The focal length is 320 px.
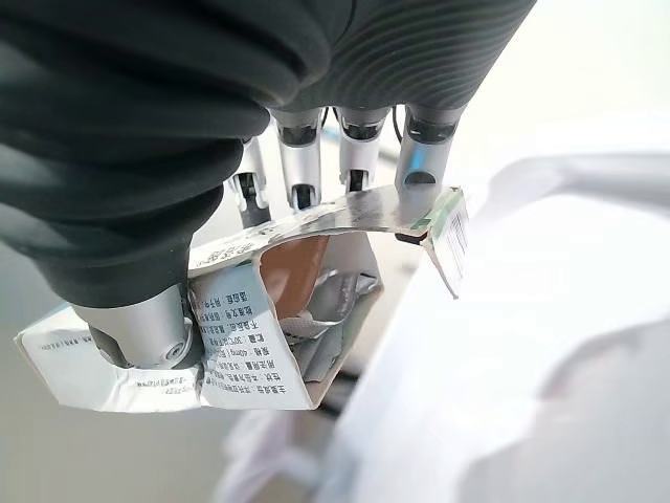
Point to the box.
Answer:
(283, 314)

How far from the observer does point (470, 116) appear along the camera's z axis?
1.555 feet

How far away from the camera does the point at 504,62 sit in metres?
0.442
